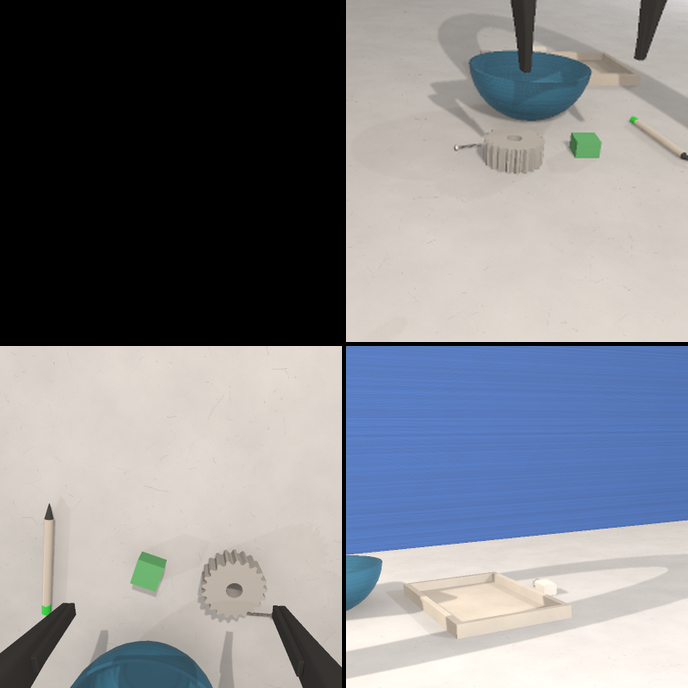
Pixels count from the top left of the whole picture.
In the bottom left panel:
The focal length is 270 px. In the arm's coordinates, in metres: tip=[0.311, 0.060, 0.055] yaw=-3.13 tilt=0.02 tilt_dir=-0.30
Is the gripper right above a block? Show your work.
Block: at (148, 571)
Where the gripper would land: (183, 542)
Error right in the image ≈ -0.027 m
Error up in the image ≈ -0.019 m
Image right, in the arm's axes = (cos(yaw), sin(yaw)) = (cos(-3.13), sin(-3.13)) = (-1.000, -0.012)
Image up, in the arm's axes = (-sin(yaw), cos(yaw)) = (0.012, -1.000)
Move = error right × image right + error up × image up = -0.027 × (-1.000, -0.012) + (-0.019) × (0.012, -1.000) = (0.027, 0.019) m
New position = tip + move = (0.311, 0.060) + (0.027, 0.019) = (0.338, 0.079) m
Distance to move = √(0.027² + 0.019²) = 0.033 m
Lined up (within 0.02 m)? 0.033 ≥ 0.02, so no
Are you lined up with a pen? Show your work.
Pen: at (48, 561)
Where the gripper would land: (183, 542)
Error right in the image ≈ -0.113 m
Error up in the image ≈ -0.016 m
Image right, in the arm's axes = (cos(yaw), sin(yaw)) = (cos(-3.13), sin(-3.13)) = (-1.000, -0.012)
Image up, in the arm's axes = (-sin(yaw), cos(yaw)) = (0.012, -1.000)
Move = error right × image right + error up × image up = -0.113 × (-1.000, -0.012) + (-0.016) × (0.012, -1.000) = (0.113, 0.017) m
New position = tip + move = (0.311, 0.060) + (0.113, 0.017) = (0.424, 0.077) m
Distance to move = √(0.113² + 0.017²) = 0.114 m
Lined up (within 0.02 m)? 0.114 ≥ 0.02, so no
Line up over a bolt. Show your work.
Bolt: at (259, 615)
Where the gripper would land: (183, 542)
Error right in the image ≈ 0.066 m
Error up in the image ≈ -0.066 m
Image right, in the arm's axes = (cos(yaw), sin(yaw)) = (cos(-3.13), sin(-3.13)) = (-1.000, -0.012)
Image up, in the arm's axes = (-sin(yaw), cos(yaw)) = (0.012, -1.000)
Move = error right × image right + error up × image up = 0.066 × (-1.000, -0.012) + (-0.066) × (0.012, -1.000) = (-0.067, 0.065) m
New position = tip + move = (0.311, 0.060) + (-0.067, 0.065) = (0.244, 0.125) m
Distance to move = √((-0.067)² + 0.065²) = 0.093 m
Lined up to begin with (within 0.02 m)? 0.093 ≥ 0.02, so no
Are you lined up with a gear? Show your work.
Gear: at (234, 593)
Where the gripper would land: (183, 542)
Error right in the image ≈ 0.043 m
Error up in the image ≈ -0.036 m
Image right, in the arm's axes = (cos(yaw), sin(yaw)) = (cos(-3.13), sin(-3.13)) = (-1.000, -0.012)
Image up, in the arm's axes = (-sin(yaw), cos(yaw)) = (0.012, -1.000)
Move = error right × image right + error up × image up = 0.043 × (-1.000, -0.012) + (-0.036) × (0.012, -1.000) = (-0.043, 0.035) m
New position = tip + move = (0.311, 0.060) + (-0.043, 0.035) = (0.268, 0.095) m
Distance to move = √((-0.043)² + 0.035²) = 0.055 m
Lined up (within 0.02 m)? 0.055 ≥ 0.02, so no
